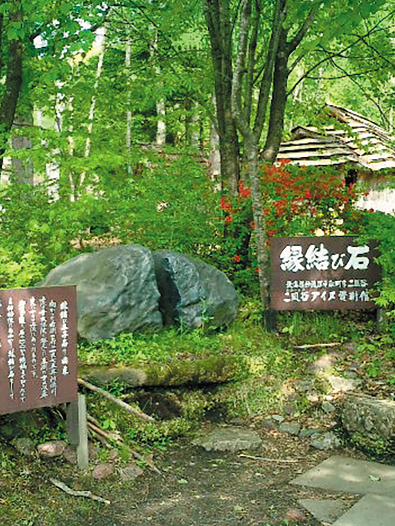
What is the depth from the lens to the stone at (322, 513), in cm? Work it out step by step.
Opposite edges: (300, 505), (348, 506)
Real size across the line of sight ≈ 25.5 cm
Apparent size = √((348 − 300)² + (506 − 505)²) = 48 px
Focal length ≈ 750 px
Distance = focal length × real size / apparent size = 750 × 25.5 / 48 = 398.4 cm
